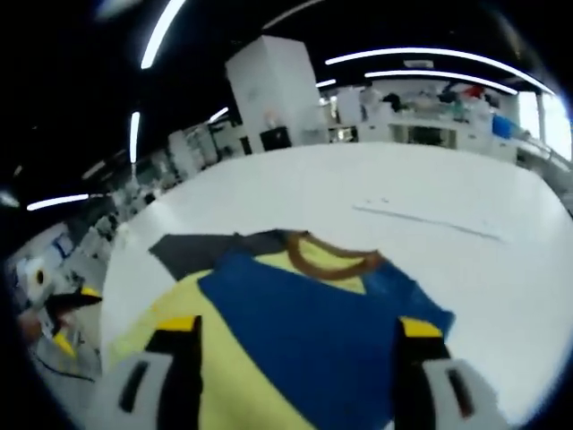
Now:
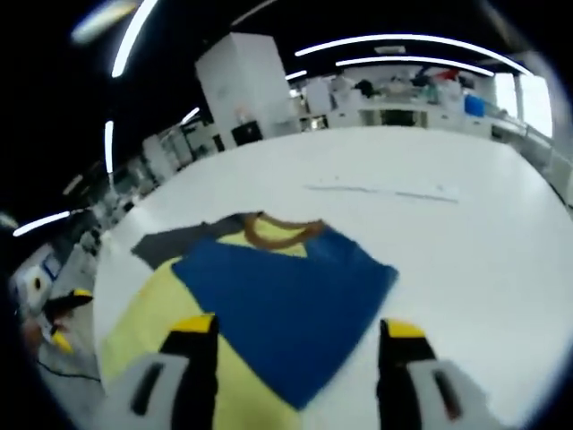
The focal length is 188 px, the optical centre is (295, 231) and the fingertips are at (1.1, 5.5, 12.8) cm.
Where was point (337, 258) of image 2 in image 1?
[394, 297]
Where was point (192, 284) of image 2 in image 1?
[223, 305]
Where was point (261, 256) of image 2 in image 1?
[309, 286]
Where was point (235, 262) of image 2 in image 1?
[277, 287]
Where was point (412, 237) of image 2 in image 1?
[465, 277]
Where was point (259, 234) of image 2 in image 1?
[305, 258]
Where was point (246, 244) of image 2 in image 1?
[291, 268]
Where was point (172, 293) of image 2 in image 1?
[198, 313]
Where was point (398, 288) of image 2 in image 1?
[455, 331]
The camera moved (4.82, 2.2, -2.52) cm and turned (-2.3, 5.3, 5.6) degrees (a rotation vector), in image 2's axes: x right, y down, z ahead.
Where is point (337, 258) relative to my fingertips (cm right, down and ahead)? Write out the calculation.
In image 1: (394, 297)
Lens distortion: too large to triangulate
Estimated depth ~ 20.4 cm
Right of the camera ~ 4.7 cm
Down from the camera ~ 3.0 cm
Offset = (right, down, depth) - fingertips = (4.7, 3.0, 20.4) - (1.1, 5.5, 12.8) = (3.6, -2.5, 7.6) cm
Between the fingers? no
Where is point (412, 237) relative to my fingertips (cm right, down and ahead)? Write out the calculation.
In image 1: (465, 277)
Lens distortion: too large to triangulate
Estimated depth ~ 19.8 cm
Right of the camera ~ 14.3 cm
Down from the camera ~ 0.8 cm
Offset = (right, down, depth) - fingertips = (14.3, 0.8, 19.8) - (1.1, 5.5, 12.8) = (13.2, -4.7, 7.0) cm
Between the fingers? no
